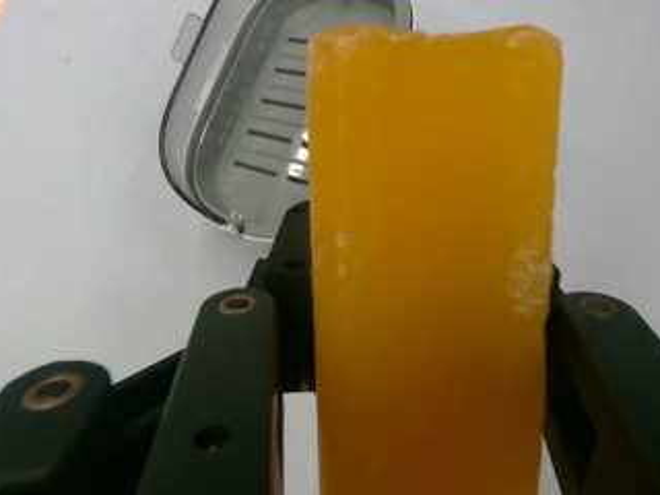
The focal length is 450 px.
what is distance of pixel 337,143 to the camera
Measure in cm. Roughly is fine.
7 centimeters
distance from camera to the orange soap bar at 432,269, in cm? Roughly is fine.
7 centimeters
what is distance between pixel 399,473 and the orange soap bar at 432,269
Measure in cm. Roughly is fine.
4 centimeters
